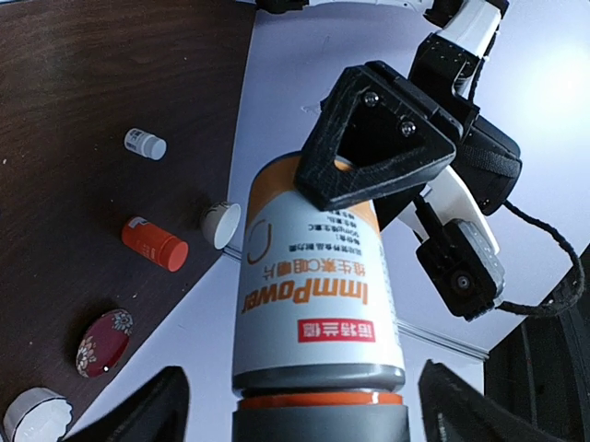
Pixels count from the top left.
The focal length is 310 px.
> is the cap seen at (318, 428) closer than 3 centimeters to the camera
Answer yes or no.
No
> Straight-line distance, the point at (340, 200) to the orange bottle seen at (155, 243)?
41.5 centimeters
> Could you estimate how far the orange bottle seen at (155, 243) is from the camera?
44.0 centimeters
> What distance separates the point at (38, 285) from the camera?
30.7 centimeters
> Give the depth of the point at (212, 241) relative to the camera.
69.3 centimeters
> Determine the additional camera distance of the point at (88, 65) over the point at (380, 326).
19.0 centimeters
